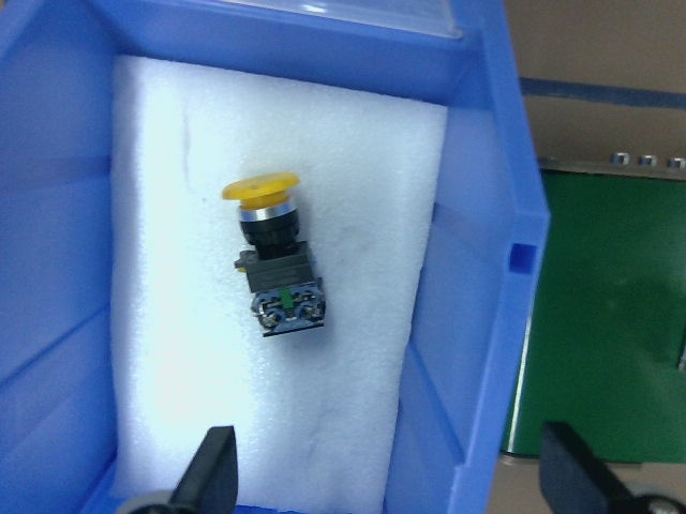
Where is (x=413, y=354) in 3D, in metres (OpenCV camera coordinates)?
(0.037, 0.053, 0.272)

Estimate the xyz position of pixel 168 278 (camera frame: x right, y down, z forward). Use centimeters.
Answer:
(-9.7, 1.1, 27.4)

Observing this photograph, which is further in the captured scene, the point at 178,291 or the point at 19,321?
the point at 178,291

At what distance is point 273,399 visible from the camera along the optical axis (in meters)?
0.292

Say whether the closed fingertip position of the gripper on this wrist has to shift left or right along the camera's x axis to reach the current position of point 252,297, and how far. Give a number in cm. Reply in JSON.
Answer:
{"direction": "left", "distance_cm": 6.5}

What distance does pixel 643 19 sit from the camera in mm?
286

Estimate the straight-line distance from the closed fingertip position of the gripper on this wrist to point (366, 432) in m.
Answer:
0.146

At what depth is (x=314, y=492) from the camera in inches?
12.09

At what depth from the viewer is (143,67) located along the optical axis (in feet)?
0.828

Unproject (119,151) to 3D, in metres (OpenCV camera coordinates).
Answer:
(-0.118, -0.056, 0.259)

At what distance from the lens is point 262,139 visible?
0.260 m

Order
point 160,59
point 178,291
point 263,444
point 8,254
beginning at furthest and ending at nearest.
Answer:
point 263,444, point 178,291, point 160,59, point 8,254

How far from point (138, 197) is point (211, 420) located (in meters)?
0.135

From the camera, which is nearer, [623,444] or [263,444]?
[623,444]

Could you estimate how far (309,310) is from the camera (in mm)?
251

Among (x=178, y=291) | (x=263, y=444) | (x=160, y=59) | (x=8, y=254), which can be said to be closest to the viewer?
(x=8, y=254)

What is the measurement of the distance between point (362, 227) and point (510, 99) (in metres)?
0.105

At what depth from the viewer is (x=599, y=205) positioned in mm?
233

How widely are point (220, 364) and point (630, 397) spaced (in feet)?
0.727

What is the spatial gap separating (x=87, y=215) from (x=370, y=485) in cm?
22.4

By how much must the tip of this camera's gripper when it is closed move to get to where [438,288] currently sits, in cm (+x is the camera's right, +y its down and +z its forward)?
(3.3, -4.3, 8.2)

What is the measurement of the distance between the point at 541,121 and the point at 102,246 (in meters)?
0.259

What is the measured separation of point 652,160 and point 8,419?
361 mm

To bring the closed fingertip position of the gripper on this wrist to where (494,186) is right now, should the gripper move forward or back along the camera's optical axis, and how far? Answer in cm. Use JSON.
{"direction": "forward", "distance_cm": 2.5}

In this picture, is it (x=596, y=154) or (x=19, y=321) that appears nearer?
(x=19, y=321)

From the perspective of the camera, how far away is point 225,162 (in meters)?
0.262

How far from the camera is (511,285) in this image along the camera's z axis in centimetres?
17.0
